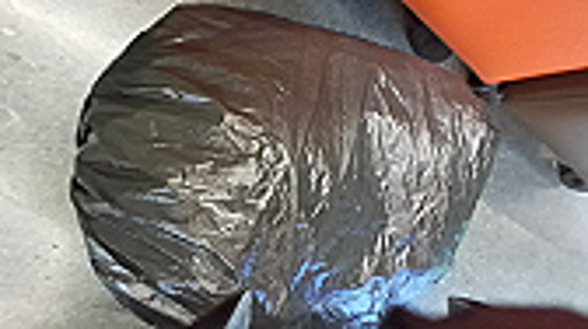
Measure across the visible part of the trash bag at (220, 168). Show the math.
True size ≈ 31.1 cm
Endpoints: (75, 168), (484, 168)
Size in pixels = 484 - 75 = 409 px
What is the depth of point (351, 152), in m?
0.23
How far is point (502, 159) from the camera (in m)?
0.72
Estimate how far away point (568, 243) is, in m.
0.91
